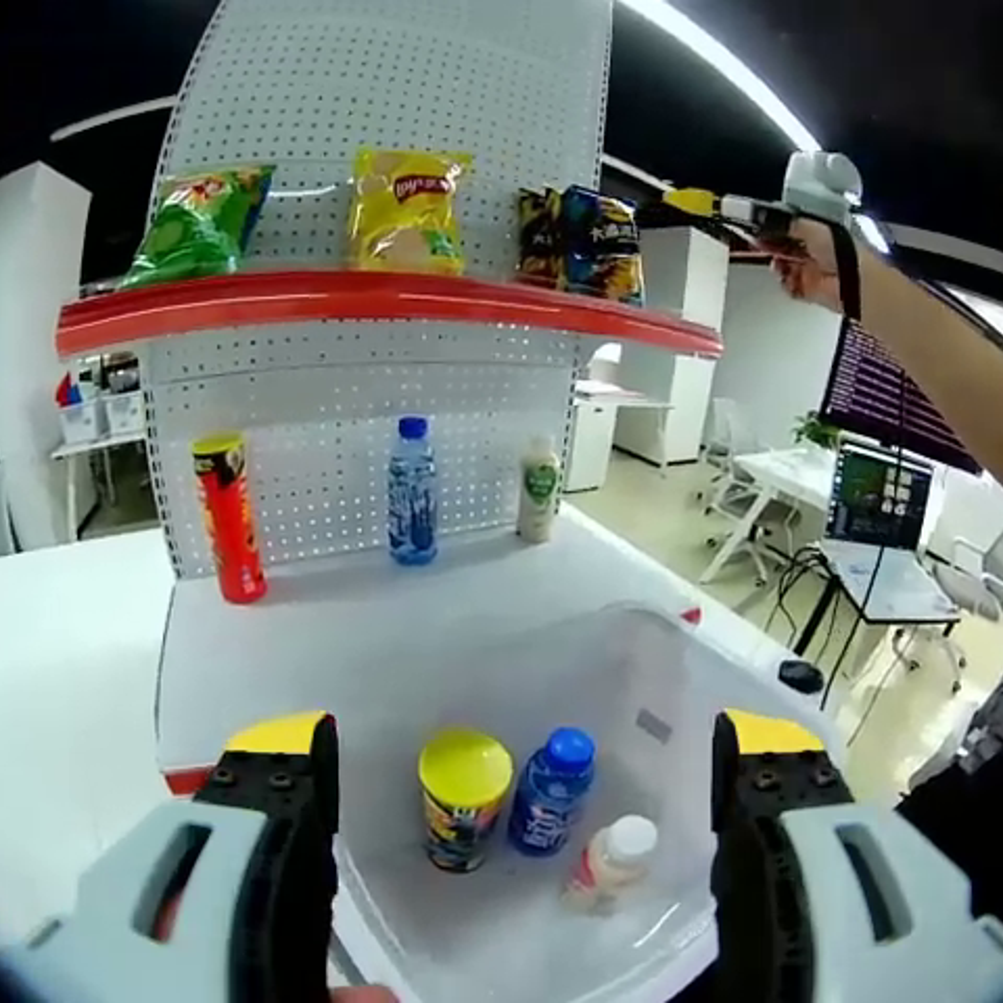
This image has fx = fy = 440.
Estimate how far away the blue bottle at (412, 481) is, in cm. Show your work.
Physical span: about 21.0 cm
Edge pixels: (412, 416), (412, 565)
Span in the image = 565 - 416 = 149 px
Distance = focal length * physical span / span in the image = 440 * 21.0 / 149 = 62.0 cm
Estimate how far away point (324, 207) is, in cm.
44.0
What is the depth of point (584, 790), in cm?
32.3
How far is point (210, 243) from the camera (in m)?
0.230
